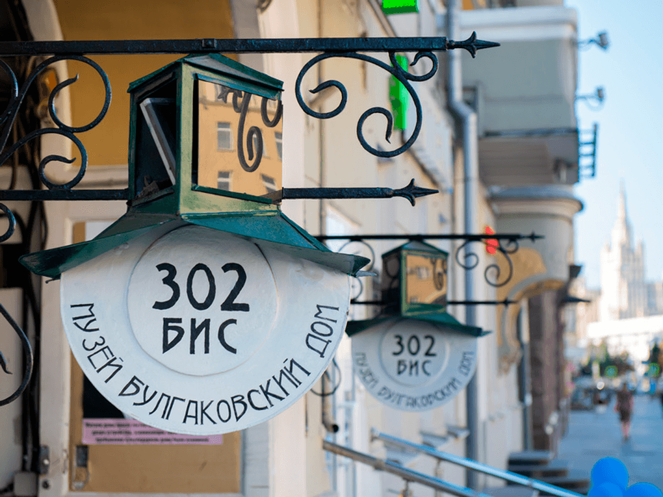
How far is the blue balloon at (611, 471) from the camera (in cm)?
400.8
